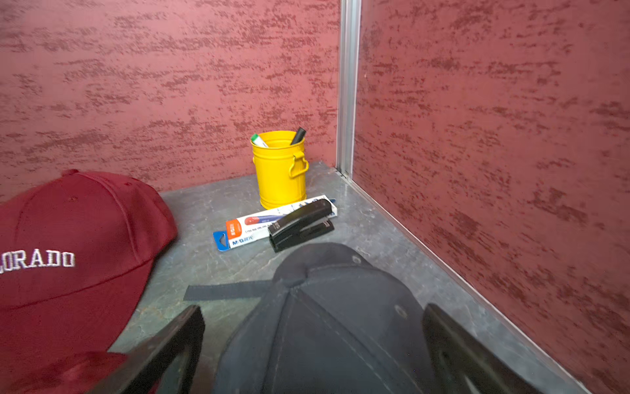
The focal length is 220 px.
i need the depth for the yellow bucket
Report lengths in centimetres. 36.4 centimeters
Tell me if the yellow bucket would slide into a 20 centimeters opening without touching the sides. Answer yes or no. yes
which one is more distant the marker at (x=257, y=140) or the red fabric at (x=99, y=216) the marker
